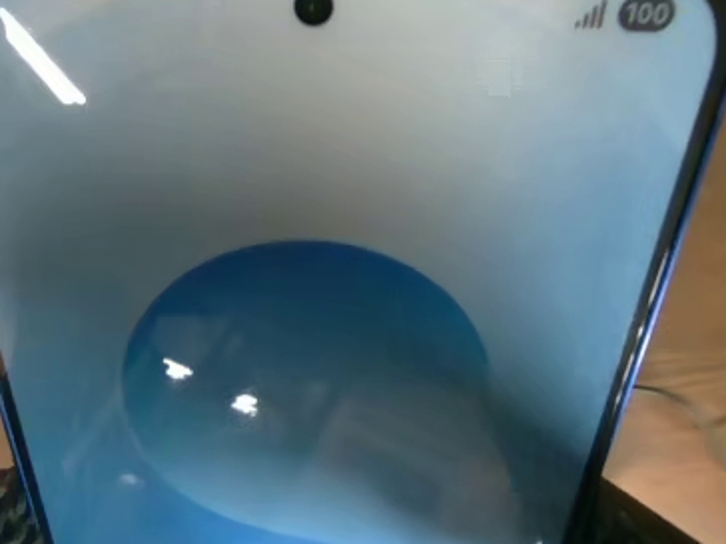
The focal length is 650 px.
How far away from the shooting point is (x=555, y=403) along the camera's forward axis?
0.08m

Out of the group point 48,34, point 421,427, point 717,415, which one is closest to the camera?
point 48,34

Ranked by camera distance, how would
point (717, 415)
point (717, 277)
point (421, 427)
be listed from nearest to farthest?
point (421, 427) < point (717, 277) < point (717, 415)

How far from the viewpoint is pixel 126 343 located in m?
0.07

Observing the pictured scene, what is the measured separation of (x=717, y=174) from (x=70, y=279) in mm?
448

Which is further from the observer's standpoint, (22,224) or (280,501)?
(280,501)

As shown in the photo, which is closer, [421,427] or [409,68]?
[409,68]

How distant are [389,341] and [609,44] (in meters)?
0.04

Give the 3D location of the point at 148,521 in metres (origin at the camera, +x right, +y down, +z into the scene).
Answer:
(-0.029, 0.034, 0.085)

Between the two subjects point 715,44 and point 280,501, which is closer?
point 715,44

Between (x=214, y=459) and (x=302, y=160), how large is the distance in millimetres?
41

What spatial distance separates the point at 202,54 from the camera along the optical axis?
6.0cm

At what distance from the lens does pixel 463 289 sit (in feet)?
0.24

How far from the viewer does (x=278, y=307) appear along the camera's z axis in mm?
73

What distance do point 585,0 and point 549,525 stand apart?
0.220 ft

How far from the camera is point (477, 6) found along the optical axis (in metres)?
0.06

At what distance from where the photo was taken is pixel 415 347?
0.08m

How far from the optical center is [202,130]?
0.208ft

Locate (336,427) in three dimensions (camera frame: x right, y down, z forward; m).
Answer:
(-0.004, 0.020, 0.081)

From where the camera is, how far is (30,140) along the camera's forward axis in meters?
0.06

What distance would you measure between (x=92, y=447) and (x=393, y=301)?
1.67 inches

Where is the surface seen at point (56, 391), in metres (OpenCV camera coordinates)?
(-0.037, 0.014, 0.075)

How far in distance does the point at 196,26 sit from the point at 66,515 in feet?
0.21
